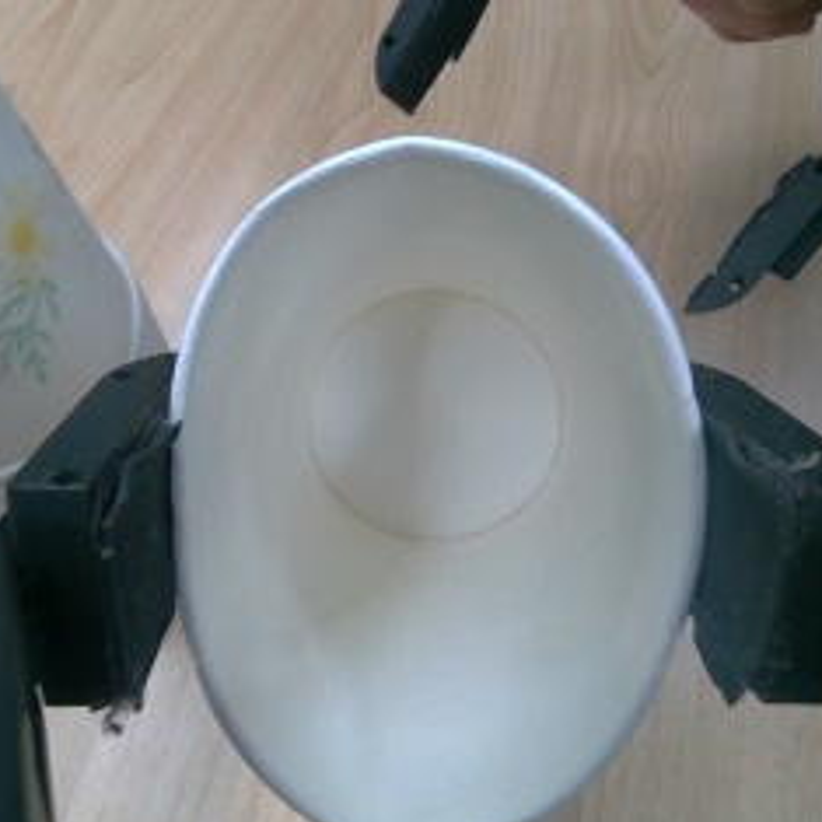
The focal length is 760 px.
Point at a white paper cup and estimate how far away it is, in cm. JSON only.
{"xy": [442, 505], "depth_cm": 13.0}
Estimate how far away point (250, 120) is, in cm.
33.2
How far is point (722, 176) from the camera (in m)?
0.319
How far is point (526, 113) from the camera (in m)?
0.334
